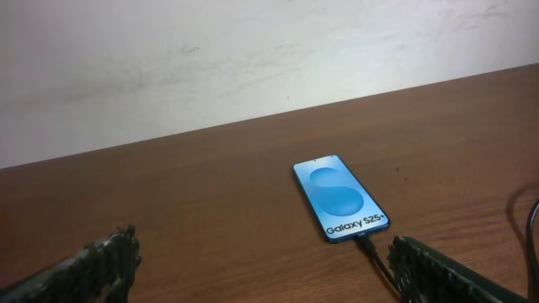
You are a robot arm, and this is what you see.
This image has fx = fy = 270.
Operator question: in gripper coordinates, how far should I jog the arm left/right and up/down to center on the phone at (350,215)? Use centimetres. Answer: right 9.4 cm / down 13.3 cm
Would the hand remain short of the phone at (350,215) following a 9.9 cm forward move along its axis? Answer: yes
